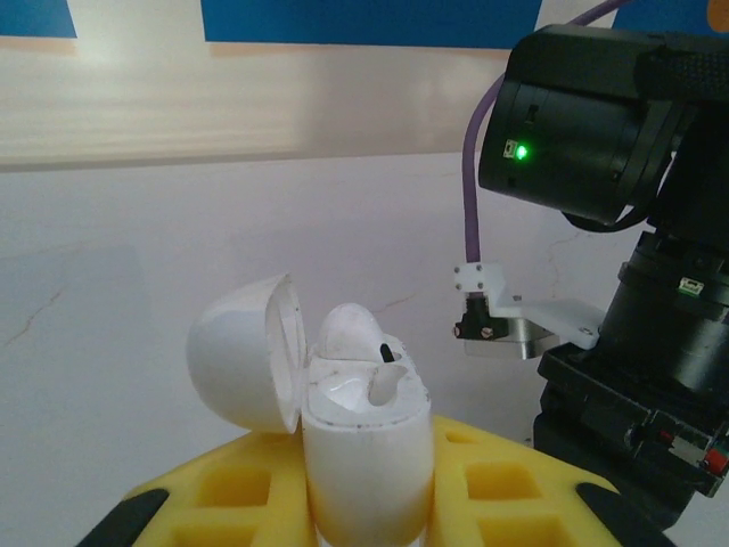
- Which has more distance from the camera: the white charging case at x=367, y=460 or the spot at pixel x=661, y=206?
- The spot at pixel x=661, y=206.
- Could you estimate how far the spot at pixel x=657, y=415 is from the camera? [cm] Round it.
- About 16 cm.
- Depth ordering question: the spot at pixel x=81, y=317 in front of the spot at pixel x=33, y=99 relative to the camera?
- Yep.
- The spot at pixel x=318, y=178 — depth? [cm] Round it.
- About 52 cm.
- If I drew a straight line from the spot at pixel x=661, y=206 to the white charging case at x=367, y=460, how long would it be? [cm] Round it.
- About 17 cm.
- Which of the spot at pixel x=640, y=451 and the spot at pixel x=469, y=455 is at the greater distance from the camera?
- The spot at pixel x=640, y=451.
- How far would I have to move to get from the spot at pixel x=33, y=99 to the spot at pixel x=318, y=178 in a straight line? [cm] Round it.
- About 31 cm.
